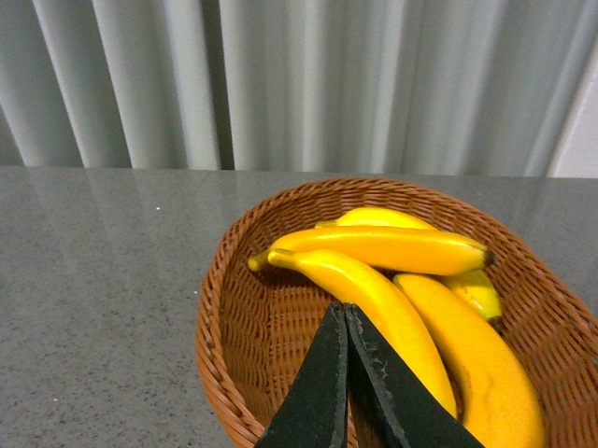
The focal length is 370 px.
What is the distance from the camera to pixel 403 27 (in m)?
0.51

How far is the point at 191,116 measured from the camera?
58.6 cm

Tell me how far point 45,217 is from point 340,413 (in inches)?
20.95

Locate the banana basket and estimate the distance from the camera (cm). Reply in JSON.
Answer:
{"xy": [229, 309], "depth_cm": 26.2}

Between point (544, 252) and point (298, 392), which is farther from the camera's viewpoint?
point (544, 252)

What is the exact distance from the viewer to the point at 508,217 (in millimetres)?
485

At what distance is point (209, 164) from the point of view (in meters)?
0.62

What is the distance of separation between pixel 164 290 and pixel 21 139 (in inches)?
18.60

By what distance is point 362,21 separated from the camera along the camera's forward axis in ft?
1.75

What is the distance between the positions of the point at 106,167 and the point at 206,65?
25.8 centimetres

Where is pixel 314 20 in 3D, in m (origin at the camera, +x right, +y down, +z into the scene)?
(0.020, -0.285, 0.504)

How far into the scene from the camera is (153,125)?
1.993 ft

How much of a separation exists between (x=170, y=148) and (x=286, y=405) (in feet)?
2.12

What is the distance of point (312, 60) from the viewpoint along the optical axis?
1.740 ft

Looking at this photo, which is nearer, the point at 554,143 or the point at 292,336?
the point at 292,336

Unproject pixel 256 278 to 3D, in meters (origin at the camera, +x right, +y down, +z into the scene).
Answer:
(-0.038, 0.044, 0.328)

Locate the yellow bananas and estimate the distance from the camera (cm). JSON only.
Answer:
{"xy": [392, 246], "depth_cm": 31.2}

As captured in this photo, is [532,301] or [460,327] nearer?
[460,327]

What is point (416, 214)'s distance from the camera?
0.40 metres
